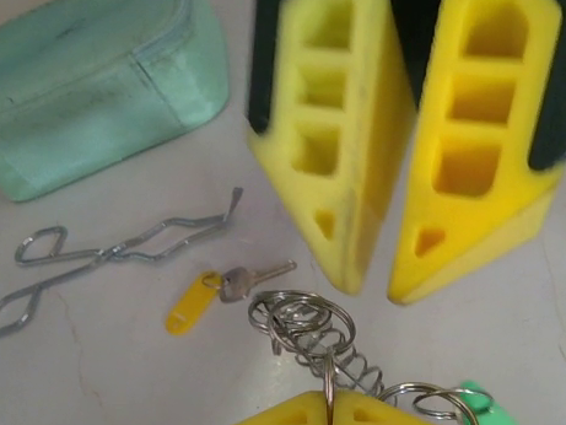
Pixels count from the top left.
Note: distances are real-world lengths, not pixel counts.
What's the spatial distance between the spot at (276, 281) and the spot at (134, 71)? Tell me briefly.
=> About 23.1 centimeters.
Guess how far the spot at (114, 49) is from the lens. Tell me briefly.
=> That's 42.1 centimeters.
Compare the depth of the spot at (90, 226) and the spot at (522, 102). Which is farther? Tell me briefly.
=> The spot at (90, 226) is more distant.
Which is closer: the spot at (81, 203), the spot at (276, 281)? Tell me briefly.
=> The spot at (276, 281) is nearer.
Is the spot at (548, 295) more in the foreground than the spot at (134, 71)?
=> Yes
